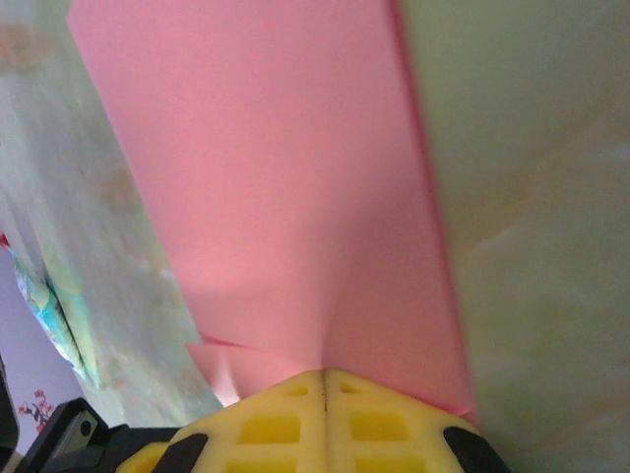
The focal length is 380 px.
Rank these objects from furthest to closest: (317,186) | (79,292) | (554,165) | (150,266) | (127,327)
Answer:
(79,292) > (127,327) > (150,266) > (317,186) > (554,165)

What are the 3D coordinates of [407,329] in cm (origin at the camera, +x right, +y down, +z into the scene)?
(1.7, 1.7, 7.1)

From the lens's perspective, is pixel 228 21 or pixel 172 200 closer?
pixel 228 21

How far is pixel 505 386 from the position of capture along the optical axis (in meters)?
0.06

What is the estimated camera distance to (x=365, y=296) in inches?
2.95

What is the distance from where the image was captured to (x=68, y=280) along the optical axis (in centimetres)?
30.2

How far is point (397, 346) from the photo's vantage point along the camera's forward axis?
0.07m

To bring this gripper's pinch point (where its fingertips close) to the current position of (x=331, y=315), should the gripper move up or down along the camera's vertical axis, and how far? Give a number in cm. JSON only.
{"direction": "up", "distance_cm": 1.9}

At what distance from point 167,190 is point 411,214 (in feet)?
0.27

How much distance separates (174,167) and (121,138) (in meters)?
0.04

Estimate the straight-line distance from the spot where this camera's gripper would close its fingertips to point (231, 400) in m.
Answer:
0.06

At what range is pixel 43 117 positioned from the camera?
0.602 feet

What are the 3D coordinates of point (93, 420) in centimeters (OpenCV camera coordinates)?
(-9.7, 7.9, 16.3)

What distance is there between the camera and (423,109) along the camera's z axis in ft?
0.17

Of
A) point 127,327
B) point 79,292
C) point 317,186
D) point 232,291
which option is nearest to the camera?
point 317,186

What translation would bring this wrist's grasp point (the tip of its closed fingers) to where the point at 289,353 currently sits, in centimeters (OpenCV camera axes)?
(-0.9, -0.5, 1.0)

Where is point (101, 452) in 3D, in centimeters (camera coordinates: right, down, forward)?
(-7.4, 7.4, 13.1)

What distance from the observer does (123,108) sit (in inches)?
4.63

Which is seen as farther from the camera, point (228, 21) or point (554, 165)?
point (228, 21)

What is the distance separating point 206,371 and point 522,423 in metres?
0.12

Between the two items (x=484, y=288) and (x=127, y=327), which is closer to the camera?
(x=484, y=288)

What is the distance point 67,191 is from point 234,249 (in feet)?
0.51

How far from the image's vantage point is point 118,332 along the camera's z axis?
243 millimetres

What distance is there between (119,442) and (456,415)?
0.401 feet

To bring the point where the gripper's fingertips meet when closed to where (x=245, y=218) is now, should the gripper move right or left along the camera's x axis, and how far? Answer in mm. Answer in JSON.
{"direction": "left", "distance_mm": 19}

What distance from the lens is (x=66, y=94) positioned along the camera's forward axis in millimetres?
150

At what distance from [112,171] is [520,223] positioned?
0.14 metres
